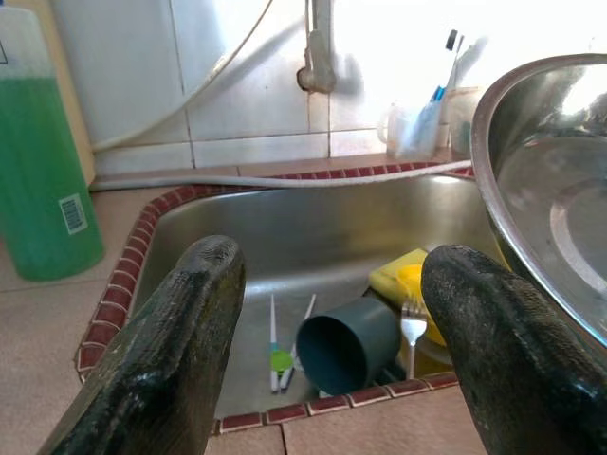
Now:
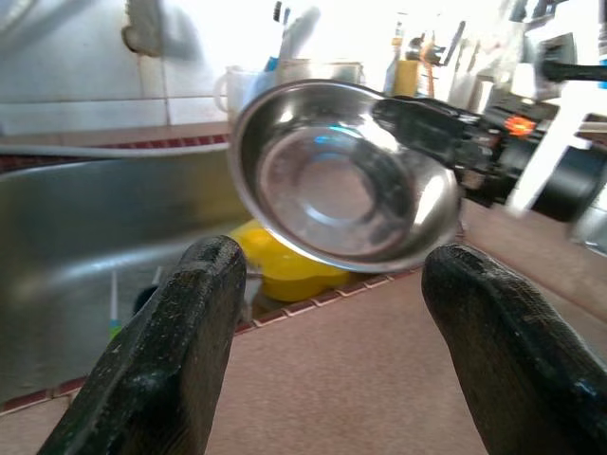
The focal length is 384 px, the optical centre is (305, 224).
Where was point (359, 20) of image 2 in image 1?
[539, 41]
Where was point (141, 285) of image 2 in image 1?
[297, 312]
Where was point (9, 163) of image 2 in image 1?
[201, 191]
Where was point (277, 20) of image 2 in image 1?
[450, 48]
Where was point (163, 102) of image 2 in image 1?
[326, 136]
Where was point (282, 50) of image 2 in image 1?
[449, 80]
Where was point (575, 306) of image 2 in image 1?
out of view
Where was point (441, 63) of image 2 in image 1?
out of view
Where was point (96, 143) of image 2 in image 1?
[268, 174]
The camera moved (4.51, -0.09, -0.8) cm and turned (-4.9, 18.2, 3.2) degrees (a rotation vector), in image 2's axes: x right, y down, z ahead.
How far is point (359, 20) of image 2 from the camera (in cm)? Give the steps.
In image 1: (539, 41)
Lens distortion: small
With the camera's turn undone = (539, 41) rotated by (4.9, -18.2, -3.2) degrees = (391, 16)
Shift in x = 391 - 359 = 32 px
Pixels from centre = 391 - 305 = 86 px
Depth = (focal length * move right - pixels from centre * move ahead) / shift = (384 * 4.51 - 86 * (-0.8)) / 32 = (1731.84 - (-68.8)) / 32 = 1800.64 / 32 = 56.3 cm
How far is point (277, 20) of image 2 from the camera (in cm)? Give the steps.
In image 1: (450, 48)
Lens distortion: small
With the camera's turn undone = (450, 48) rotated by (4.9, -18.2, -3.2) degrees = (314, 14)
Shift in x = 314 - 277 = 37 px
Pixels from centre = 314 - 305 = 9 px
Depth = (focal length * move right - pixels from centre * move ahead) / shift = (384 * 4.51 - 9 * (-0.8)) / 37 = (1731.84 - (-7.2)) / 37 = 1739.04 / 37 = 47.0 cm
